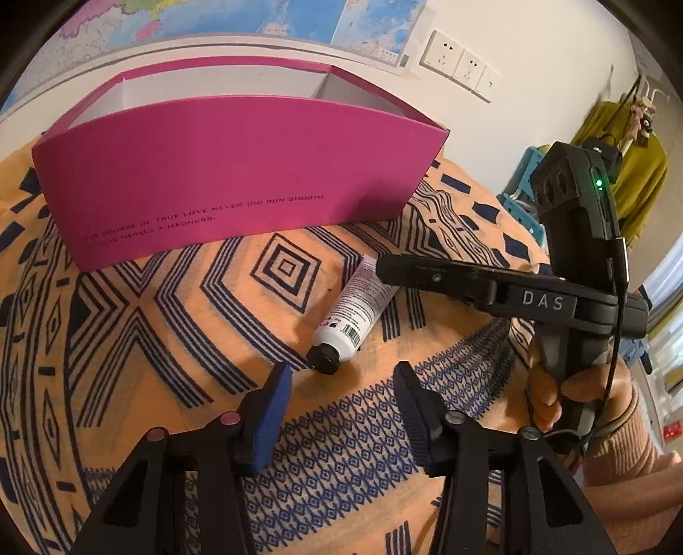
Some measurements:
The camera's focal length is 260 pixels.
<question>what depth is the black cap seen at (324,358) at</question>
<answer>12.8 centimetres</answer>
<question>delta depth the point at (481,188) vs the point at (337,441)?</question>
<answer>30.0 centimetres</answer>
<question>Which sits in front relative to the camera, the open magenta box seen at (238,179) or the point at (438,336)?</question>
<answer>The open magenta box seen at (238,179)</answer>
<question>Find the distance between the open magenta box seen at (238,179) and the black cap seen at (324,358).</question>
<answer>11.5 centimetres</answer>
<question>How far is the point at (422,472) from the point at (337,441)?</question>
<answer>5.2 centimetres</answer>
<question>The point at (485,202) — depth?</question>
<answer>37.8 centimetres</answer>
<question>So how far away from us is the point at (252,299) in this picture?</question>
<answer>15.4 centimetres</answer>
